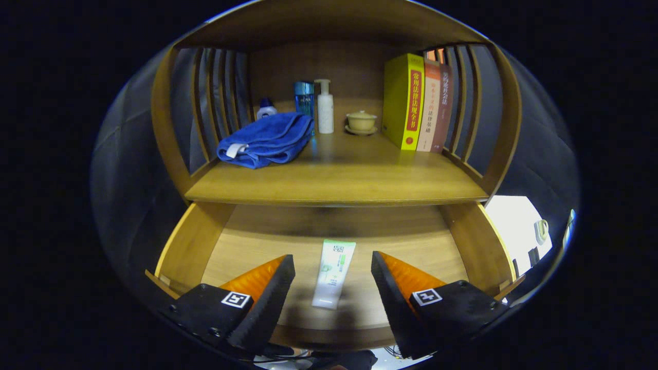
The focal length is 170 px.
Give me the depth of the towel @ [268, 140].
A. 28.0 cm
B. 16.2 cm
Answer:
A
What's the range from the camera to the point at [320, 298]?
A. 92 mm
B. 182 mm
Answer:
B
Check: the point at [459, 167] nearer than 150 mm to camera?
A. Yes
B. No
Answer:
B
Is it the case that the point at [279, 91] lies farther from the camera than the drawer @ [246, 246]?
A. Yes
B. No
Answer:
A
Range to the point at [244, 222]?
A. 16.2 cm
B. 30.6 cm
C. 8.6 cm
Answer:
B
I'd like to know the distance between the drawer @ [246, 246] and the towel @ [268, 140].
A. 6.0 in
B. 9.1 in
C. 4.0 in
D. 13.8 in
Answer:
B
